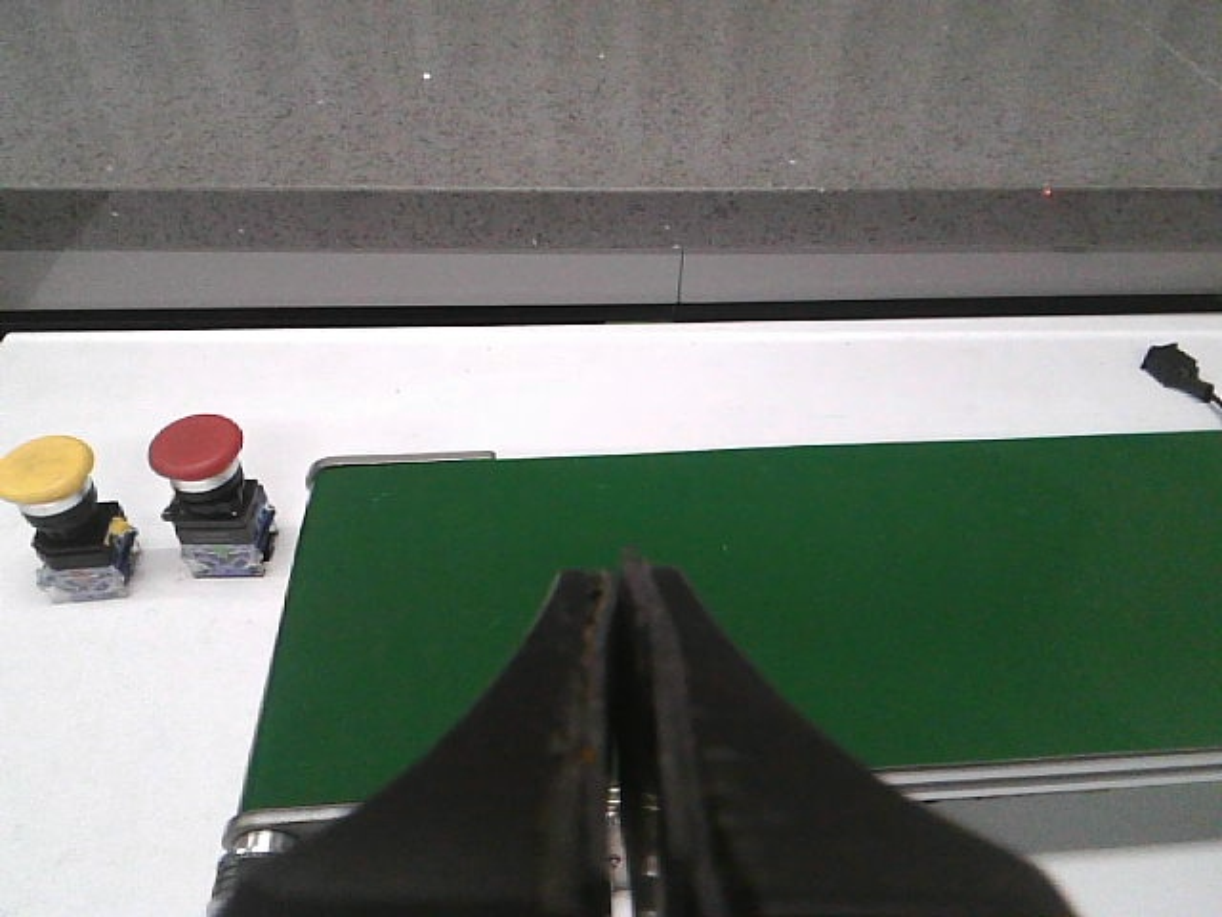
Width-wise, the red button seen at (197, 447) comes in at 3.7 cm.
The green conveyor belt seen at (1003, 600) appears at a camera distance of 35.7 cm.
